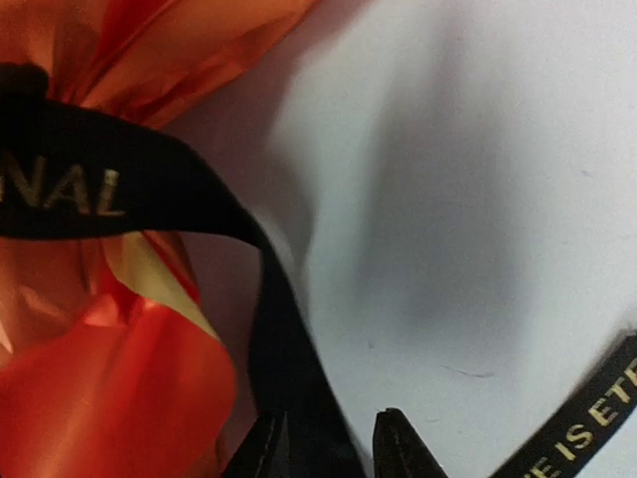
Let me know the depth of the surface at (634, 363). I need it in mm. A rough figure will do. Tell me briefly.
Answer:
It's about 97 mm away.
distance the surface at (242, 131) and the surface at (599, 177)
I need it in mm. A rough figure will do. Tell me briefly.
Answer:
~125 mm
Depth estimate for the surface at (325, 242), please. I need it in mm. A rough figure will do. Tell me briefly.
Answer:
Maybe 125 mm.
Which one's further back, the surface at (584, 274) or the surface at (264, 152)? Tell me briefly.
Answer:
Farther: the surface at (264, 152)
How much distance separates the camera from the surface at (593, 129), in mm? A rough figure will do. Tell me briefly.
Answer:
111 mm.
